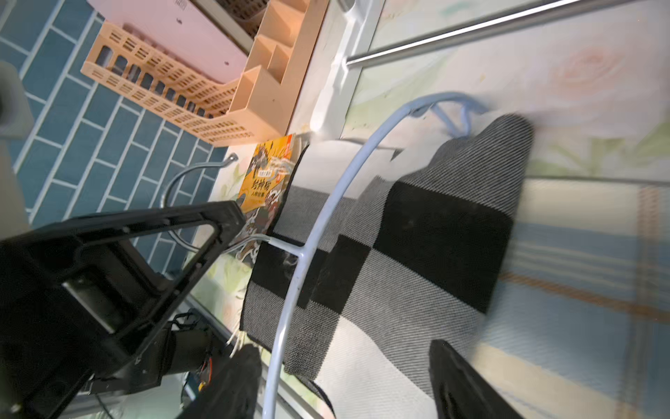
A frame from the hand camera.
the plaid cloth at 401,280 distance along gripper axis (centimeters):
10.9
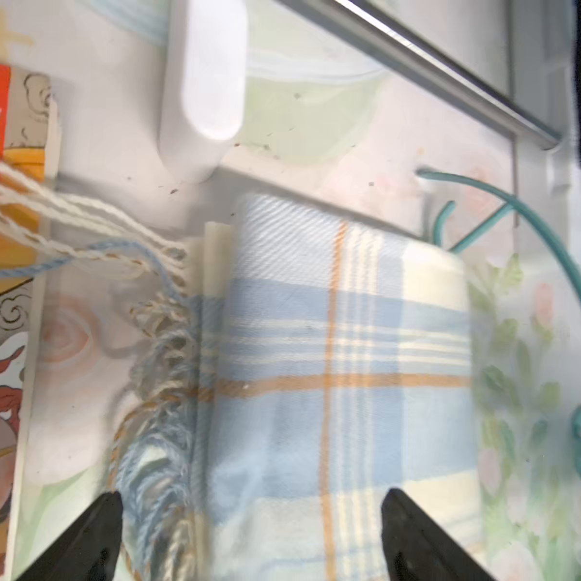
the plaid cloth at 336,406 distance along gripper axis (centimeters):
6.5
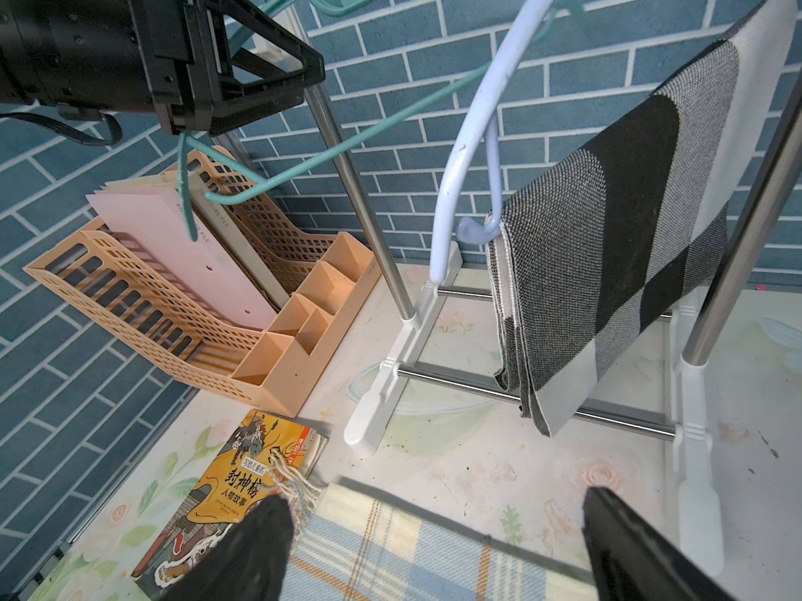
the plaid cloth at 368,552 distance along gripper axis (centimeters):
16.0
